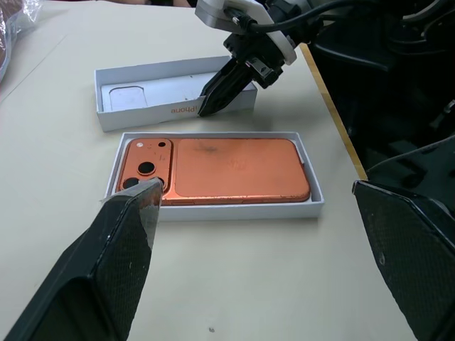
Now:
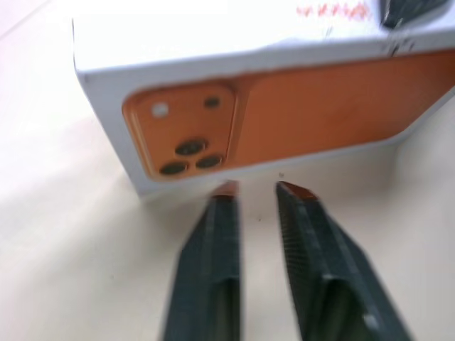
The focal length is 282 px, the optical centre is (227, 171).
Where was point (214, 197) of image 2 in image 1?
on the gripper
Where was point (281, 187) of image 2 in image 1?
on the gripper
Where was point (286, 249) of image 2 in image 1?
on the gripper
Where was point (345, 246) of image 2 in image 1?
on the gripper
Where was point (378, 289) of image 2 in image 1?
on the gripper
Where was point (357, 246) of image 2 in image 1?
on the gripper
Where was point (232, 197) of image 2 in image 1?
on the gripper
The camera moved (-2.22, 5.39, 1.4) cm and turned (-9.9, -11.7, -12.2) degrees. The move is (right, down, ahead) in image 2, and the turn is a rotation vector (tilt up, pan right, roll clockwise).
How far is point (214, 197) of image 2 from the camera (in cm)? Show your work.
In image 1: it moves with the camera, so can't triangulate
Estimated depth ~ 8.3 cm
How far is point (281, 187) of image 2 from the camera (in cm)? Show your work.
In image 1: it moves with the camera, so can't triangulate
Estimated depth ~ 9.3 cm
